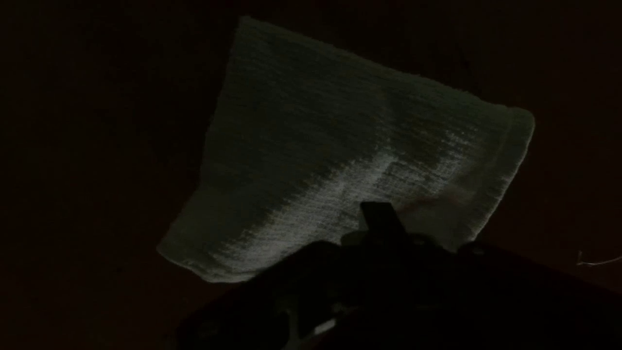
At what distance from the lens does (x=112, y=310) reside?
0.29m

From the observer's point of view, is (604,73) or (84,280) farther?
(84,280)

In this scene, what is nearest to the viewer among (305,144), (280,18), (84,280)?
(305,144)

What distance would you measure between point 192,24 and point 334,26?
99mm

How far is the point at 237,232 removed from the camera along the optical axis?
227 mm

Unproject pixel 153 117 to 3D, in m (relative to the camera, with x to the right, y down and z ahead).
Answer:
(-0.116, -0.043, 0.260)

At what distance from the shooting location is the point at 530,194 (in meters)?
0.27

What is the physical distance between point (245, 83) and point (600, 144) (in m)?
0.27

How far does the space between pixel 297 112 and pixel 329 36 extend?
6.3 centimetres

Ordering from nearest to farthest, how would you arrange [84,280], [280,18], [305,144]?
1. [305,144]
2. [280,18]
3. [84,280]

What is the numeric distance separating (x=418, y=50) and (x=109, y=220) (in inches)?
10.34

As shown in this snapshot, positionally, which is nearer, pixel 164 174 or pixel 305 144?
pixel 305 144

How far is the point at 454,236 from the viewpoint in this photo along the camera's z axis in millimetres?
249

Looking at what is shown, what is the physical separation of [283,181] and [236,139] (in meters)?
0.04

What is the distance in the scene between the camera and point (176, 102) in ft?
0.85

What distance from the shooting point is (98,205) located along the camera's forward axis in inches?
10.67

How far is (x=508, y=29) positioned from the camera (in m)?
0.25

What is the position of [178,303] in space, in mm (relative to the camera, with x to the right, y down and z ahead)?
(-107, 102, 285)

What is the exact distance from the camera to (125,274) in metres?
0.28

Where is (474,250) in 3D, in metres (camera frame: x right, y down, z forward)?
(0.054, 0.025, 0.121)

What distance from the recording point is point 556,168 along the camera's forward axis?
0.889ft

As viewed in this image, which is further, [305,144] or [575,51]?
[575,51]
